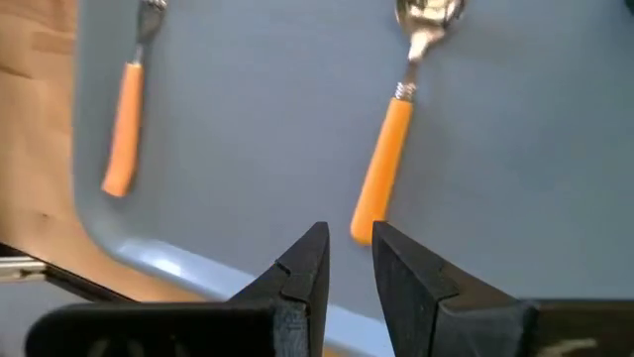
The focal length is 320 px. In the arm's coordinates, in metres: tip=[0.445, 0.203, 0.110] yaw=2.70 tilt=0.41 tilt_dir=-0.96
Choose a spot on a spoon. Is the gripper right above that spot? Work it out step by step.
Spoon: pixel (396, 149)
Going straight down, the gripper lands at: (400, 182)
Gap right in the picture ~ -0.003 m
Gap up in the picture ~ 0.022 m
Picture right, in the arm's axes = (cos(yaw), sin(yaw)) = (cos(2.70), sin(2.70)) = (-0.904, 0.427)
Picture up, in the arm's axes = (-sin(yaw), cos(yaw)) = (-0.427, -0.904)
Move = gap right * picture right + gap up * picture up = -0.003 * (-0.904, 0.427) + 0.022 * (-0.427, -0.904) = (-0.007, -0.021) m
Target = tip + move = (0.445, 0.203) + (-0.007, -0.021) = (0.438, 0.182) m
Distance to move = sqrt((-0.007)**2 + (-0.021)**2) = 0.022 m
Lined up (within 0.02 m)? 0.022 >= 0.02, so no
